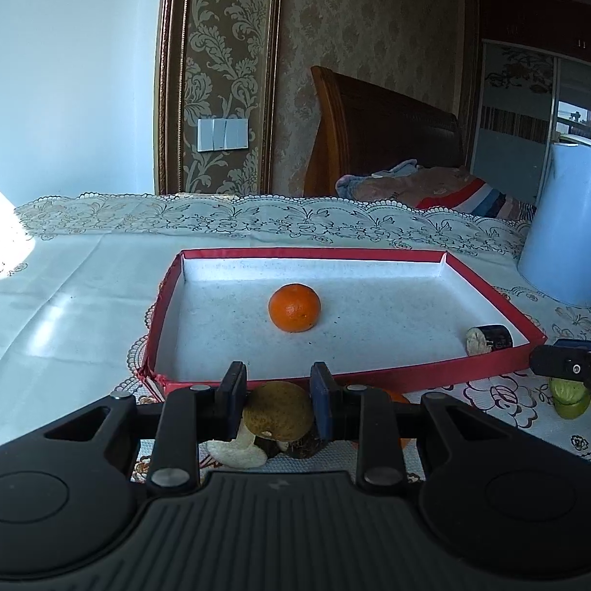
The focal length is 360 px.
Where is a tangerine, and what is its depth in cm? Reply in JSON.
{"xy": [294, 308], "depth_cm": 29.2}
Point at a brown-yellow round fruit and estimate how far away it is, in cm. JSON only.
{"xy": [279, 409], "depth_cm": 13.4}
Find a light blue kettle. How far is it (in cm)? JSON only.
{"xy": [578, 223], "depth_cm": 36.5}
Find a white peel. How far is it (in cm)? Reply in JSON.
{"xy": [238, 451], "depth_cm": 17.3}
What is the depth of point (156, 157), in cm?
82.3
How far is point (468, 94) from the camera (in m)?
2.493
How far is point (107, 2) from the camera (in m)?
0.596
